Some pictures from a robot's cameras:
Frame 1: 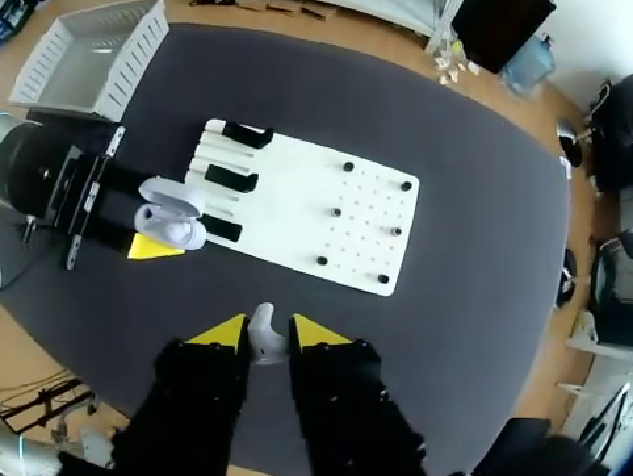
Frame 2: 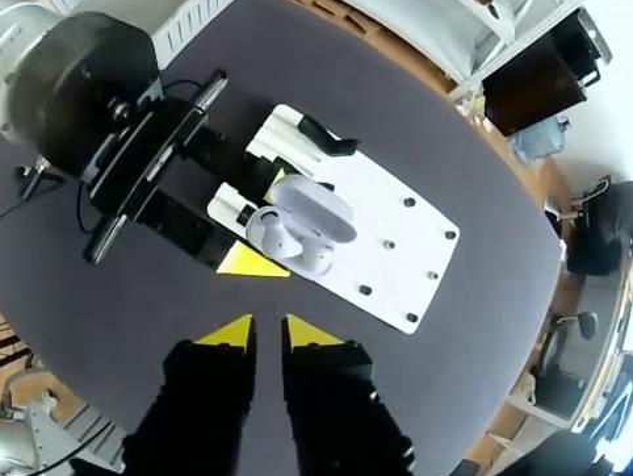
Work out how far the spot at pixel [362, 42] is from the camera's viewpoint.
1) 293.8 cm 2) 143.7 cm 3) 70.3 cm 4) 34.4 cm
4
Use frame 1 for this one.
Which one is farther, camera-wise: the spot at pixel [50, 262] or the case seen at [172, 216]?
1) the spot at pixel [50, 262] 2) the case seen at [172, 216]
1
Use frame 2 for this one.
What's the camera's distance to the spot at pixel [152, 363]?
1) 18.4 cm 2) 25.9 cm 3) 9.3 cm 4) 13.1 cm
2
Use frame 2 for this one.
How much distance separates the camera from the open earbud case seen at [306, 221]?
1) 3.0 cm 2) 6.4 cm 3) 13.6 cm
3
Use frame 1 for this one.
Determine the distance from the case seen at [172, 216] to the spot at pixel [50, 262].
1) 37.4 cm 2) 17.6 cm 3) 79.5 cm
1
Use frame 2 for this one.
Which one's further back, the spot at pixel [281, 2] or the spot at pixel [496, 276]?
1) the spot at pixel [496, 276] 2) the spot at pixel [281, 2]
1
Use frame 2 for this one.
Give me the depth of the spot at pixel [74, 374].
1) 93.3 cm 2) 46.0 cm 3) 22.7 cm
3
